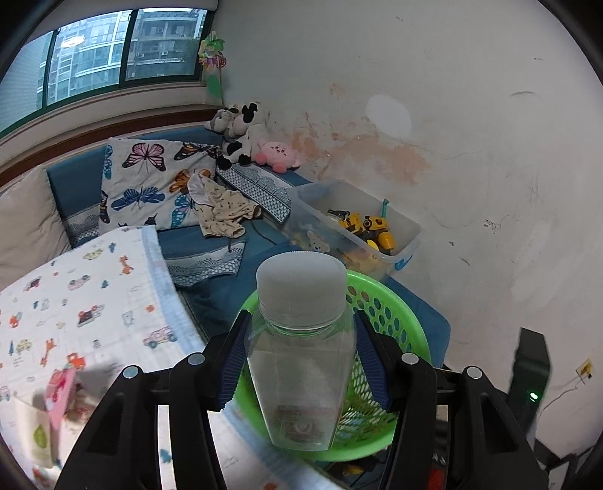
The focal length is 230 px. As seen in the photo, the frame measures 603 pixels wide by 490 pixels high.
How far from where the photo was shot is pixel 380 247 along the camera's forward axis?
778mm

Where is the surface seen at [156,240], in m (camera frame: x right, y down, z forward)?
(-0.286, -0.032, 0.395)

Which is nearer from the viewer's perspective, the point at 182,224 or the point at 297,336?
the point at 297,336

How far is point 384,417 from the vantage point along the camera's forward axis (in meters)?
0.241

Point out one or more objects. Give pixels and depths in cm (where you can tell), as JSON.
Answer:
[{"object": "clear plastic bottle", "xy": [301, 369]}, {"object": "green basket", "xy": [399, 313], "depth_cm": 32.3}]

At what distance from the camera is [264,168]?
3.446 feet

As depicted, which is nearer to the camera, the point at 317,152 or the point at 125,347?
the point at 125,347

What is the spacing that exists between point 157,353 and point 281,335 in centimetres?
24.3

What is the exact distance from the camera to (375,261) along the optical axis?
64.8 cm

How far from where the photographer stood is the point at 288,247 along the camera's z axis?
93.4 cm

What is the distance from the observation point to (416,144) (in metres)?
0.673

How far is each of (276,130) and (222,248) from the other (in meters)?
0.706

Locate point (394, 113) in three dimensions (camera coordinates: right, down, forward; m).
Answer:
(0.339, -0.520, 0.676)

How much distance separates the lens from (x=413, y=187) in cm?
74.5

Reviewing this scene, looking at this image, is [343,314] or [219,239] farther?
[219,239]

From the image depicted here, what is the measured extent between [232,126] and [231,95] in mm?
429

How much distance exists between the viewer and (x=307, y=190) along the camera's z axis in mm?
850

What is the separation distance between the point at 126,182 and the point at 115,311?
2.656 feet
